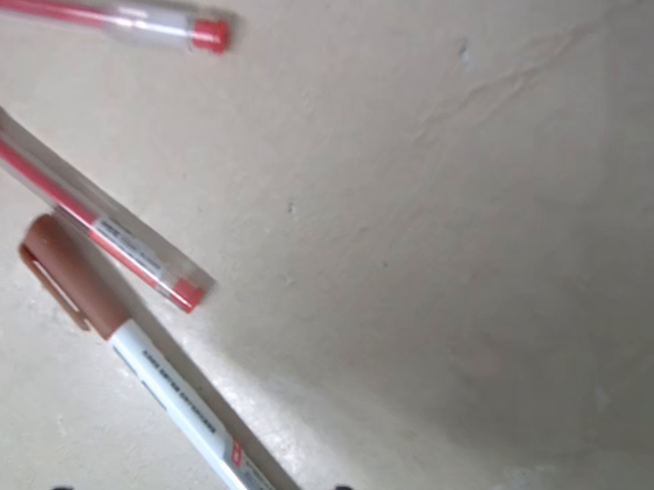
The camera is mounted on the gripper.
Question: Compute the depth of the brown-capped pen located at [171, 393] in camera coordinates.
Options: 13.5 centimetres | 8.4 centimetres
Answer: 13.5 centimetres

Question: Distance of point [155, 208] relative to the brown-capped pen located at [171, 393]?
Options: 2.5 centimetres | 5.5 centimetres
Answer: 5.5 centimetres

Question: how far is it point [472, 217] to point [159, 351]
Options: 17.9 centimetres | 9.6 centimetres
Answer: 9.6 centimetres

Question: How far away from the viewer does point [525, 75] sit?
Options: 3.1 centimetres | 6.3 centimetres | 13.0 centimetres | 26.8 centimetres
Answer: 13.0 centimetres

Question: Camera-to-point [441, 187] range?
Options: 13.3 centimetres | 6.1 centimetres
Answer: 13.3 centimetres

